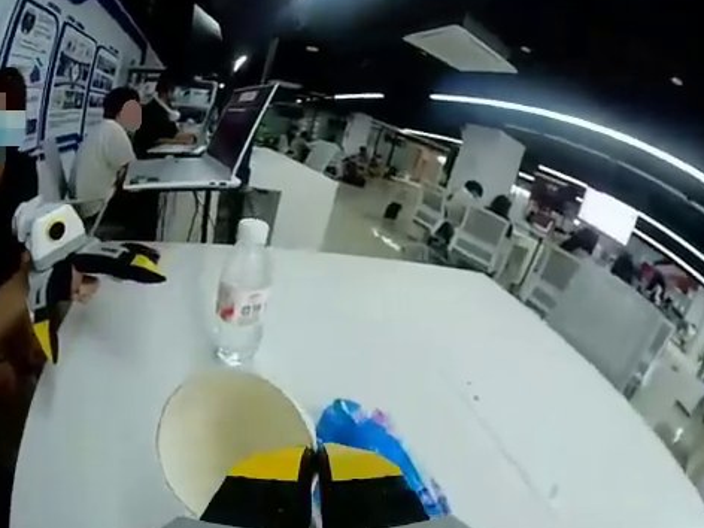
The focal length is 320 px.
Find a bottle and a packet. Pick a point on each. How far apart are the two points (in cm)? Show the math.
Bottle: at (242, 294), depth ≈ 33.1 cm
Packet: at (355, 428), depth ≈ 25.1 cm
Gap across the image ≈ 15.9 cm
Depth gap = 33.1 - 25.1 = 8.0 cm
Total distance = √(gap across the image² + depth gap²) = √(15.9² + 8.0²) = 17.8 cm
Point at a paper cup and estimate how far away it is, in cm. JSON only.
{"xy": [233, 440], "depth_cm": 12.4}
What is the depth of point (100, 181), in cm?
134.9
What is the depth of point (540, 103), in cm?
258.8
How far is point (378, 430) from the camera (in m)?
0.260
